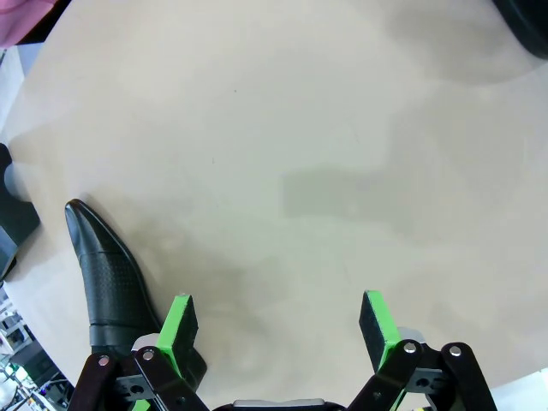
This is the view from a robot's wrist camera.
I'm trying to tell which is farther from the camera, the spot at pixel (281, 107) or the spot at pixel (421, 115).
The spot at pixel (281, 107)
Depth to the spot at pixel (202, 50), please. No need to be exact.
Approx. 217mm
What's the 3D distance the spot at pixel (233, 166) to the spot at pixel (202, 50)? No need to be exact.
Approx. 97mm
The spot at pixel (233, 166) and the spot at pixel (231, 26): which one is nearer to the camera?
The spot at pixel (231, 26)
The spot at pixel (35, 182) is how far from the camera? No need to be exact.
Approx. 361mm
